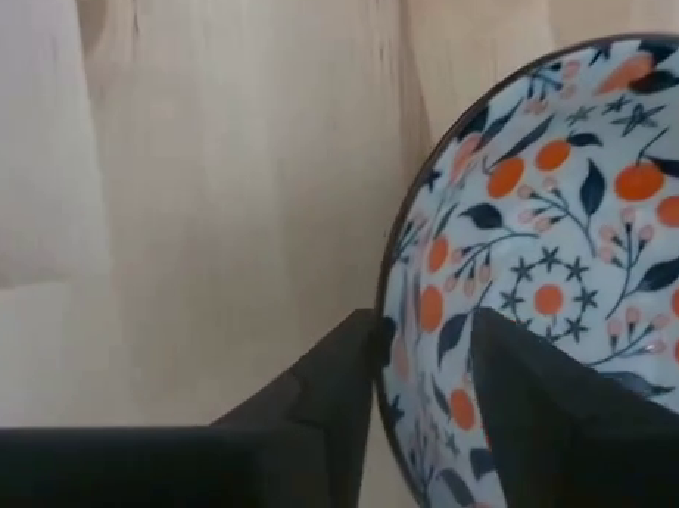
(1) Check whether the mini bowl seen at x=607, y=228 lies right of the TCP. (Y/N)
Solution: Y.
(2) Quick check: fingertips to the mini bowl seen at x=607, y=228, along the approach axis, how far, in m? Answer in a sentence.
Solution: The remaining forward travel before the fingers are even with the mini bowl seen at x=607, y=228 is 0.030 meters.
